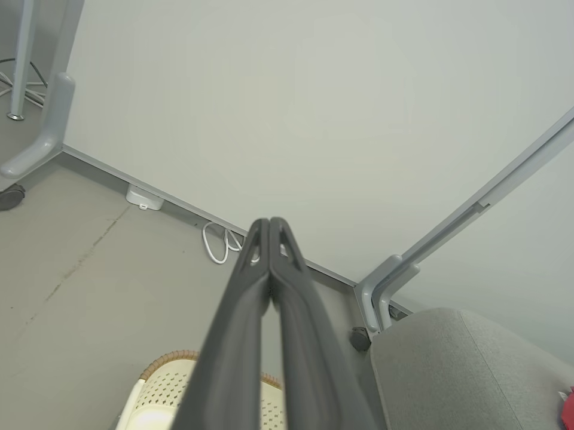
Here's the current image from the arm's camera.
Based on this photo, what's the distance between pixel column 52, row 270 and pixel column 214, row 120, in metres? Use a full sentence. The 3D distance between pixel column 52, row 270 and pixel column 214, row 120 comes to 0.443 metres.
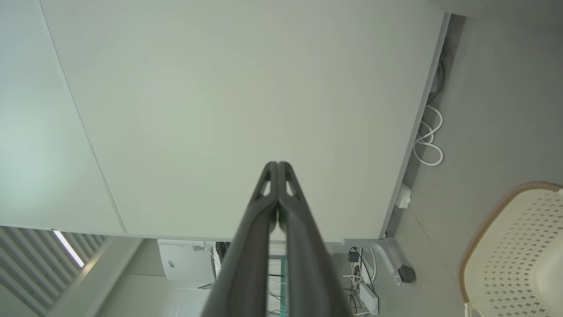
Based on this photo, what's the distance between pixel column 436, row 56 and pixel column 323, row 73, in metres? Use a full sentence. The 3D distance between pixel column 436, row 56 and pixel column 323, row 73 comes to 0.336 metres.
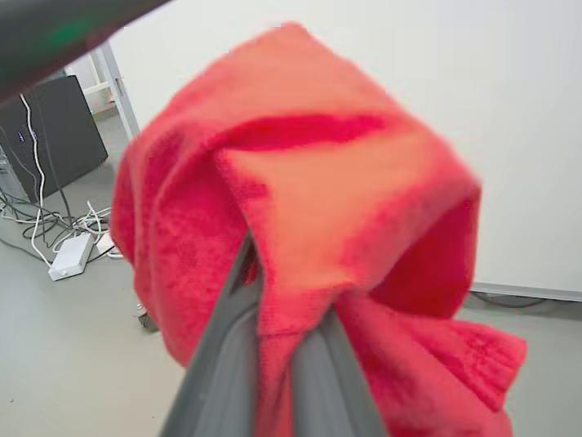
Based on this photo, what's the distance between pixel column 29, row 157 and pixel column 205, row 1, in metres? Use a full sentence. The 3D distance between pixel column 29, row 157 and pixel column 205, row 1 comes to 1.367 metres.
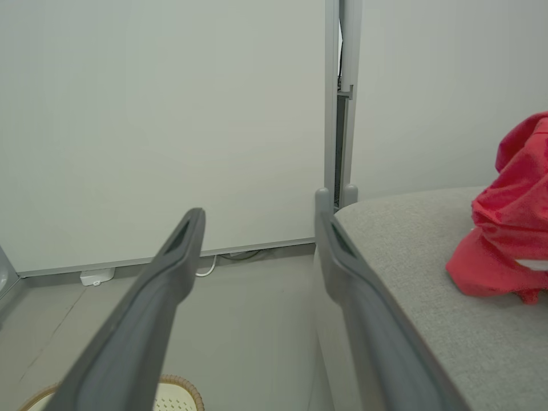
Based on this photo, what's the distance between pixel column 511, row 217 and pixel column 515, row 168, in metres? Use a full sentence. The 3D distance between pixel column 511, row 217 and pixel column 515, row 168 comes to 0.045 metres.
